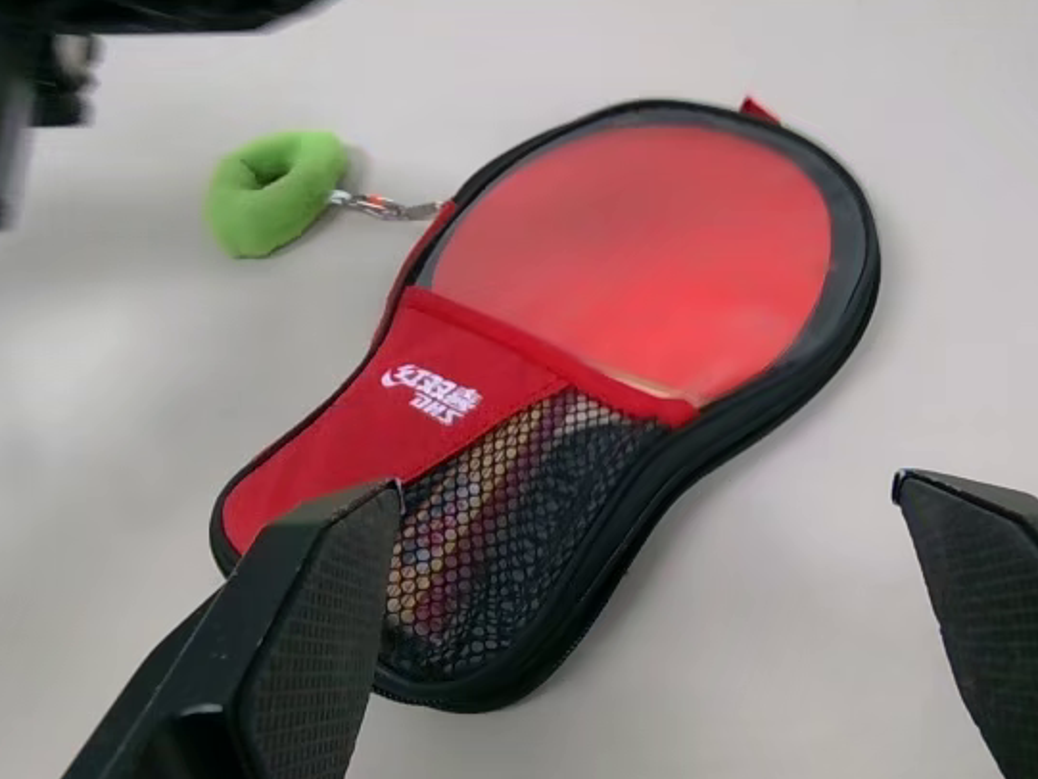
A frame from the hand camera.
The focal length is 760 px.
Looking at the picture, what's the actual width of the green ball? about 7.1 cm
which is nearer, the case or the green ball the case
